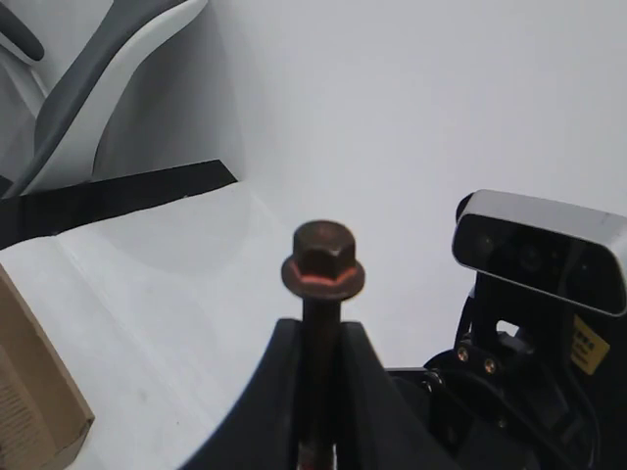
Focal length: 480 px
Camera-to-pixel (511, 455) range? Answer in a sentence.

The distance between the lens and pixel (511, 455) is 7.0 inches.

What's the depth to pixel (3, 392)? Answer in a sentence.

The z-distance from the camera to pixel (3, 392) is 12.0 inches.

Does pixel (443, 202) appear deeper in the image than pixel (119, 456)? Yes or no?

Yes.

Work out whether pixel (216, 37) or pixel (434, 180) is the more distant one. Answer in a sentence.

From the camera's viewpoint, the farther of pixel (216, 37) and pixel (434, 180) is pixel (216, 37).

